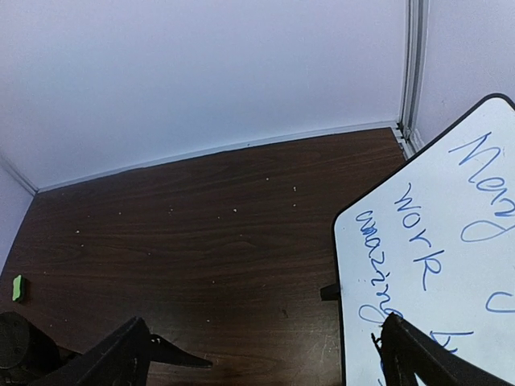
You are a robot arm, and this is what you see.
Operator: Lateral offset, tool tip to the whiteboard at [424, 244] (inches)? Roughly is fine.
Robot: right by 7 in
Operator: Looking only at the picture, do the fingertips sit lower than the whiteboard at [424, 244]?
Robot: yes
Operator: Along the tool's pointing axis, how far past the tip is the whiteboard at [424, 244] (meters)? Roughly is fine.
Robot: about 0.14 m
